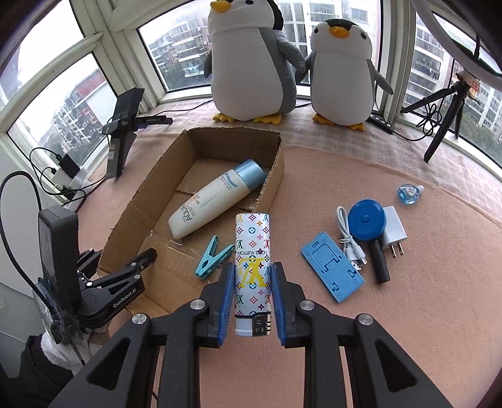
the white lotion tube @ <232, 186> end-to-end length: 140 millimetres
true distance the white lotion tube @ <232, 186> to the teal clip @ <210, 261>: 94 millimetres
